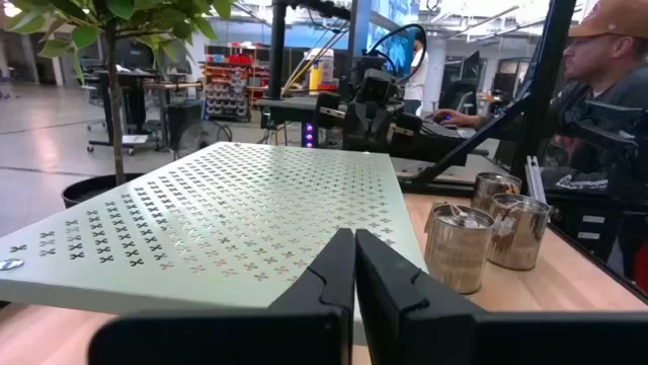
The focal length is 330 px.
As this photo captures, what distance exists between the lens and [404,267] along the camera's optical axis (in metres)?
0.076

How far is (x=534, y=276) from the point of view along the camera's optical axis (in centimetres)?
47.2

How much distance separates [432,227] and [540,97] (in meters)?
0.470

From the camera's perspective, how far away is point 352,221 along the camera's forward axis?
0.232 m

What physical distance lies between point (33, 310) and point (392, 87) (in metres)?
0.568

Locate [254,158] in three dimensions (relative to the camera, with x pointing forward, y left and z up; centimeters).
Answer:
(36.7, 8.1, 3.0)

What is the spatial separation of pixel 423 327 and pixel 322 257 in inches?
1.35

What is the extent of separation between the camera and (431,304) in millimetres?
60

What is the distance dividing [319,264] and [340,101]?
54.2 centimetres

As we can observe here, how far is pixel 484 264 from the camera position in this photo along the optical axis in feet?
1.359

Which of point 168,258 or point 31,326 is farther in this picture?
point 31,326

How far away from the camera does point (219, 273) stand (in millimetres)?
171

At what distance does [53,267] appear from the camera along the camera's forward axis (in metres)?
0.163

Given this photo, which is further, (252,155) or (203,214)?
(252,155)

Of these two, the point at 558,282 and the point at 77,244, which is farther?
the point at 558,282

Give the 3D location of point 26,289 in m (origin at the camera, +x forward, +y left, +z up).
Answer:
(0.151, 0.139, -0.048)

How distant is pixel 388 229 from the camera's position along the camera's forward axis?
0.733 feet
